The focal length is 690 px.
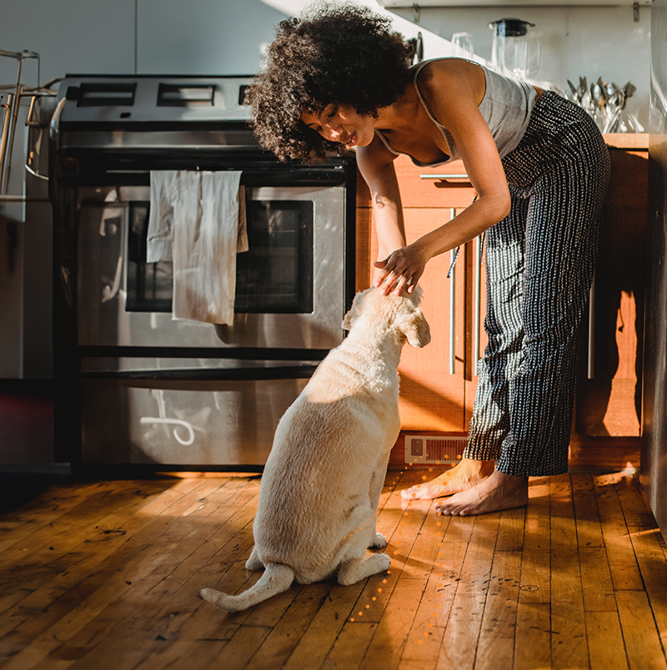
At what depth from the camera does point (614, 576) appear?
153 centimetres

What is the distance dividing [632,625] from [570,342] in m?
0.88

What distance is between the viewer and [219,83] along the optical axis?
7.87 feet

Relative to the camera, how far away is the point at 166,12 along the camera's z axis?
3201mm

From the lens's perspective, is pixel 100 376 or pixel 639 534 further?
pixel 100 376

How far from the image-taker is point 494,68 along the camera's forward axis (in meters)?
2.96

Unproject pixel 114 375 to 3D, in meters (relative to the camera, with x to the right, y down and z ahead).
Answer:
(-0.77, 0.14, 2.42)

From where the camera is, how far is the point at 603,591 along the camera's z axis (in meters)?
1.45

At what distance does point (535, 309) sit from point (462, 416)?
0.57 metres

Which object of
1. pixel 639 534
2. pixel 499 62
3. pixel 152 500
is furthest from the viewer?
pixel 499 62

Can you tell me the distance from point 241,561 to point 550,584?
705mm

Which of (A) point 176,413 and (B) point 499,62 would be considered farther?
(B) point 499,62

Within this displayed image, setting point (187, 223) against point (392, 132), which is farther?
point (187, 223)

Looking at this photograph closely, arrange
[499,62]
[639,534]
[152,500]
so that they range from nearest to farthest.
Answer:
1. [639,534]
2. [152,500]
3. [499,62]

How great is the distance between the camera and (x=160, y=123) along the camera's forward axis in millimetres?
2371

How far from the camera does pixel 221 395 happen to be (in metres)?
2.41

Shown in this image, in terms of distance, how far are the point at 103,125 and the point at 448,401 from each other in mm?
1537

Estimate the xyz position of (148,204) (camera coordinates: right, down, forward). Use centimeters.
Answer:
(-64, -45, 239)

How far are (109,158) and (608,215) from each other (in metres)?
1.72

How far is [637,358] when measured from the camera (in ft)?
7.75

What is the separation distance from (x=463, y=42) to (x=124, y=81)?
144cm

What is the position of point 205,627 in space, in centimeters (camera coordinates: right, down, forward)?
(-24, 55, 129)

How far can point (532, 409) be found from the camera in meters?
2.00
